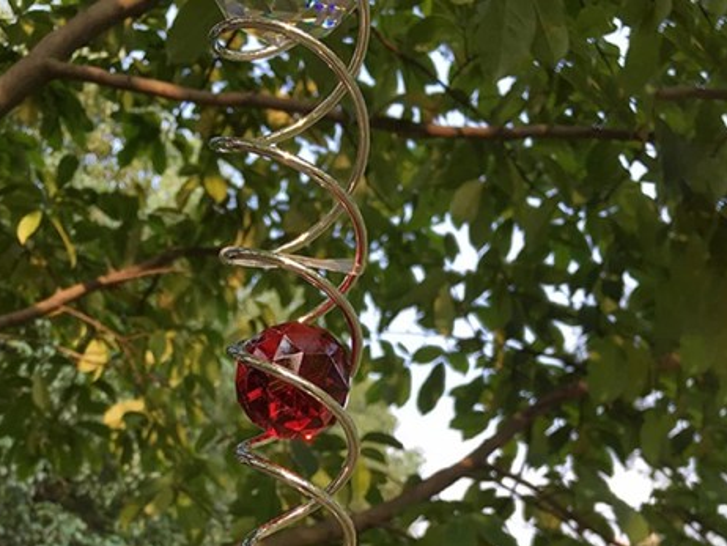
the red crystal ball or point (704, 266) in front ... red crystal ball
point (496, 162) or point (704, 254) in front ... point (704, 254)
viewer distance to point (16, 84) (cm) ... 81.4
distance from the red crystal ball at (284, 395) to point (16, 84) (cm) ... 42.9
